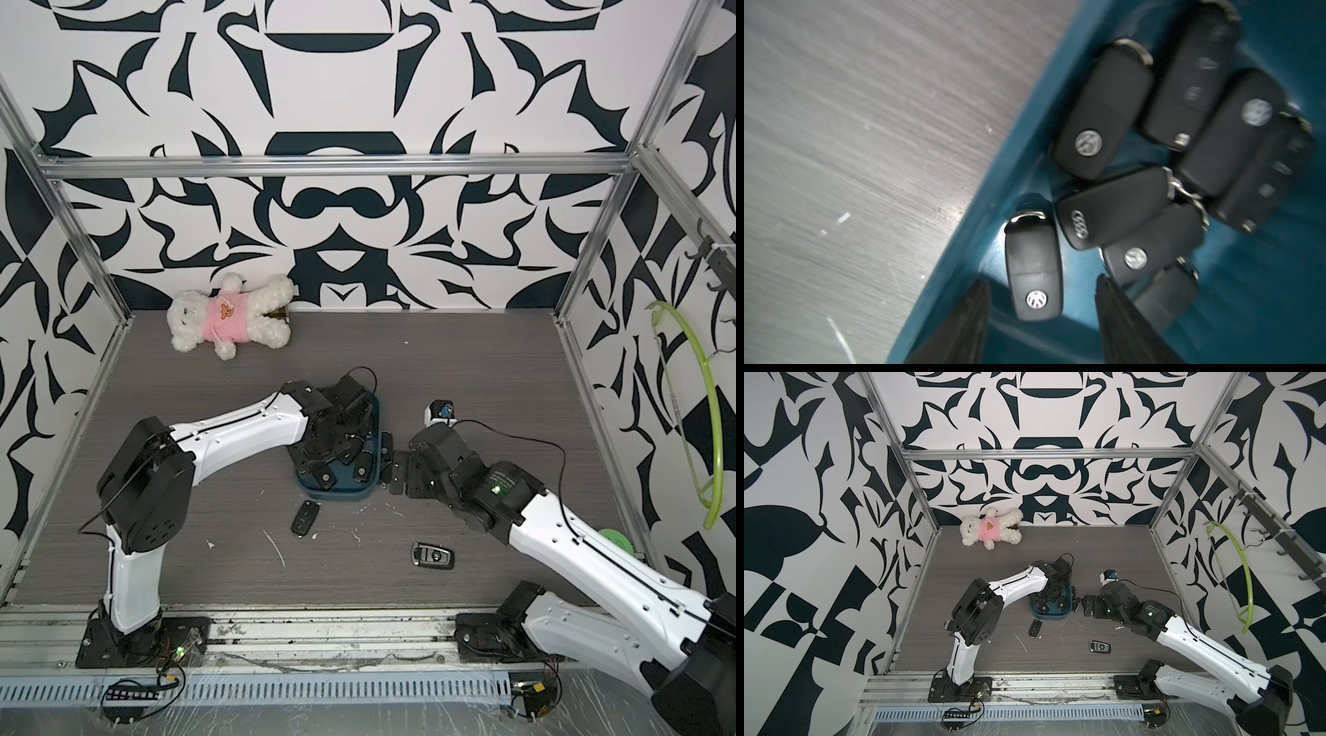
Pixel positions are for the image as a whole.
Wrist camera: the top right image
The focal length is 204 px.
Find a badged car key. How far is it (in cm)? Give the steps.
Pixel: (1034, 268)
Opposite edges: (1028, 211), (1039, 320)
Apparent size = √((1039 - 1028)² + (320 - 211)²) = 110 px
Actual size ≈ 6.3 cm
Distance from the camera = focal length · actual size / apparent size = 204 · 6.3 / 110 = 11.7 cm
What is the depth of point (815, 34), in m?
0.102
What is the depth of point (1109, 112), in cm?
9.7
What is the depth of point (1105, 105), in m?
0.096
